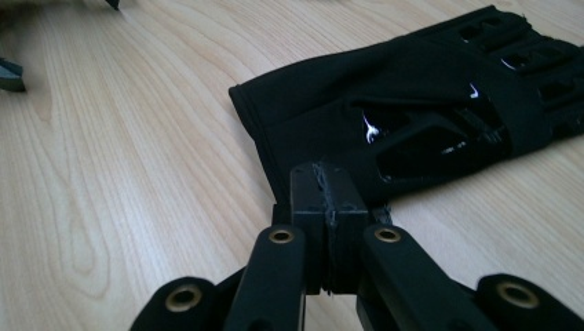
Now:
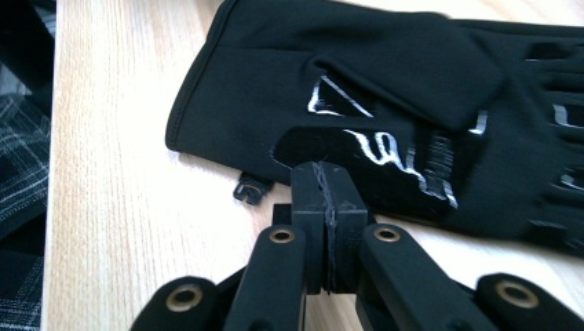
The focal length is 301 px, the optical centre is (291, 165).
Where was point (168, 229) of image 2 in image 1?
out of view
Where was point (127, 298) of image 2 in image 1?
out of view
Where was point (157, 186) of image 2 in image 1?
out of view
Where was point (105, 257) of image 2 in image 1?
out of view
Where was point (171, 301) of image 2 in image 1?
on the gripper
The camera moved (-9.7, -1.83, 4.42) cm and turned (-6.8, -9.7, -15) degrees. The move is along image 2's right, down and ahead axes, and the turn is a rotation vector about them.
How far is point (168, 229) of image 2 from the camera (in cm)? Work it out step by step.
Match in image 1: out of view, so can't triangulate
Estimated depth ≈ 11.5 cm
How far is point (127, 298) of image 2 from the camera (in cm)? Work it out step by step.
Match in image 1: out of view, so can't triangulate
Estimated depth ≈ 10.5 cm
